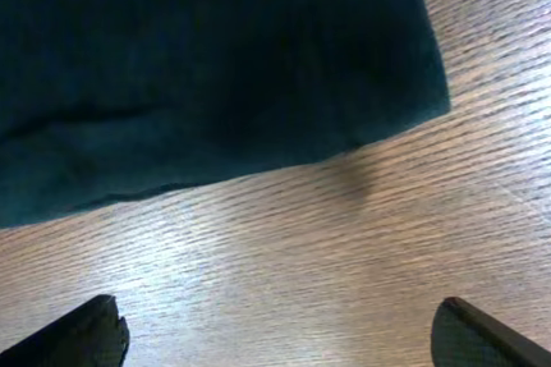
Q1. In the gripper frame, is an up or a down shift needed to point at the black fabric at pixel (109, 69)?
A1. up

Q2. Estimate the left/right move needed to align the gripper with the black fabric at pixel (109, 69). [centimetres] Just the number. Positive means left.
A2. 4.4

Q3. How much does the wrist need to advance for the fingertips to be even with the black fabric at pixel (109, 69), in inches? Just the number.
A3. 1.5

